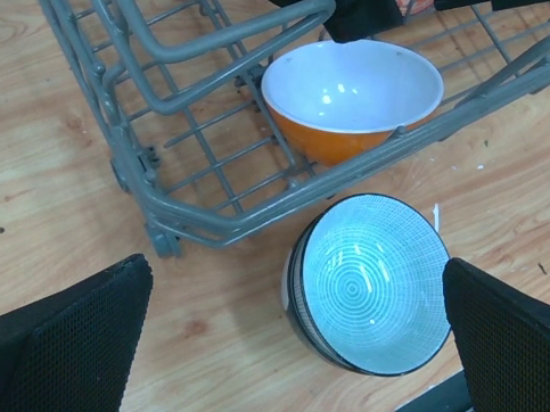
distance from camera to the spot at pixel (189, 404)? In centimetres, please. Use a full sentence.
The camera sees the spot at pixel (189, 404) at a depth of 33.2 cm.
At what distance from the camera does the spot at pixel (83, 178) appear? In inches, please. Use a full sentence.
The distance between the lens and the spot at pixel (83, 178) is 14.2 in.
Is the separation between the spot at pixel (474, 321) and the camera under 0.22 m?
Yes
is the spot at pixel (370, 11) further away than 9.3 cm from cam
Yes
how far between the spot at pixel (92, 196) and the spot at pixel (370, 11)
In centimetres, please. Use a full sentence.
The spot at pixel (370, 11) lies at a distance from the spot at pixel (92, 196) of about 25.2 cm.
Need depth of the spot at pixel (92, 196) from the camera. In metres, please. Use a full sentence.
The z-distance from the camera to the spot at pixel (92, 196) is 0.358 m.
